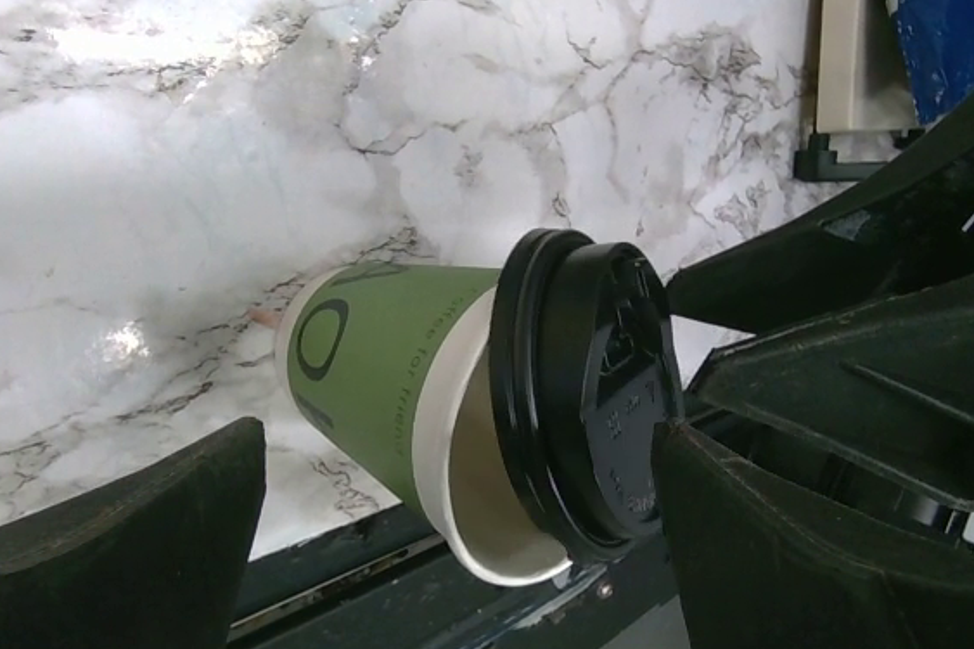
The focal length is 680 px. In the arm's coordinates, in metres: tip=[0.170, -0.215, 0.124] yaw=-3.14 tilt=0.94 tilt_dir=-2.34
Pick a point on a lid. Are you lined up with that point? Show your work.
Lid: pixel (583, 369)
Where the gripper would land if lowered vertically: (429, 421)
Error right in the picture: about 0.023 m
Error up in the picture: about 0.013 m
Picture right, in the arm's axes = (cos(yaw), sin(yaw)) = (cos(-3.14), sin(-3.14)) = (-1.000, -0.002)
Picture up, in the arm's axes = (-sin(yaw), cos(yaw)) = (0.002, -1.000)
Move = error right * picture right + error up * picture up = 0.023 * (-1.000, -0.002) + 0.013 * (0.002, -1.000) = (-0.023, -0.013) m
Goal = tip + move = (0.170, -0.215) + (-0.023, -0.013) = (0.147, -0.228) m
Length of the move = sqrt((-0.023)^2 + (-0.013)^2) = 0.026 m
Lined up (within 0.02 m)? 0.026 >= 0.02, so no
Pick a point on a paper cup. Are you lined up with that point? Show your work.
Paper cup: pixel (381, 343)
Where the gripper would land if lowered vertically: (429, 421)
Error right in the picture: about 0.010 m, ignoring height (the point only appears left of the landing spot because of the viewpoint)
Error up in the picture: about 0.011 m
Picture right, in the arm's axes = (cos(yaw), sin(yaw)) = (cos(-3.14), sin(-3.14)) = (-1.000, -0.002)
Picture up, in the arm's axes = (-sin(yaw), cos(yaw)) = (0.002, -1.000)
Move = error right * picture right + error up * picture up = 0.010 * (-1.000, -0.002) + 0.011 * (0.002, -1.000) = (-0.010, -0.011) m
Goal = tip + move = (0.170, -0.215) + (-0.010, -0.011) = (0.160, -0.226) m
Length of the move = sqrt((-0.010)^2 + (-0.011)^2) = 0.015 m
Lined up (within 0.02 m)? 0.015 < 0.02, so yes
